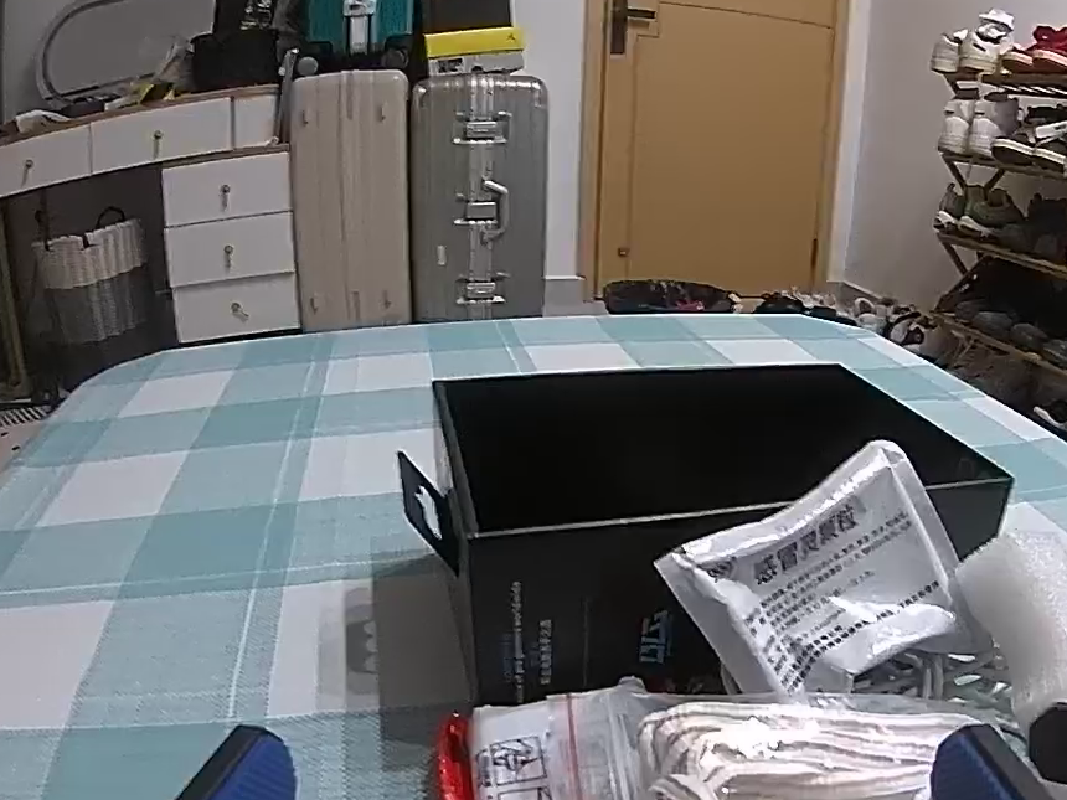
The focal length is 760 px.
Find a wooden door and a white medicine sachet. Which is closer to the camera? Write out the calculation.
Wooden door: pixel (720, 8), depth: about 213.2 cm
White medicine sachet: pixel (819, 591), depth: about 20.1 cm
Comparison: 20.1 < 213.2
Closer: white medicine sachet
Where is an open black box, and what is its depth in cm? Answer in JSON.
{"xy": [707, 479], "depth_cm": 32.7}
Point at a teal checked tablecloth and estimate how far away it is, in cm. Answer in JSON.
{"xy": [124, 553], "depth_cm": 29.4}
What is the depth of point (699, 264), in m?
2.58
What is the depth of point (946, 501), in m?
0.23
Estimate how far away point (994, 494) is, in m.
0.23
